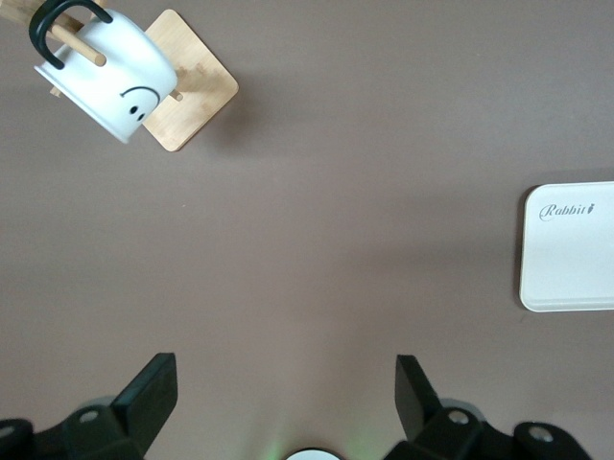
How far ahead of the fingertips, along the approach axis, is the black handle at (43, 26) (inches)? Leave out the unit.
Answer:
5.6
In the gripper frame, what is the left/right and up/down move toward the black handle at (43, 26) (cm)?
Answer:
19.8 left / 21.3 up
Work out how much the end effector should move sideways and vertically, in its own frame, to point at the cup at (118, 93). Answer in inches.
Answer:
6.3 left / 6.8 up
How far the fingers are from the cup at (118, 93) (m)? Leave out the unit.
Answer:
0.297
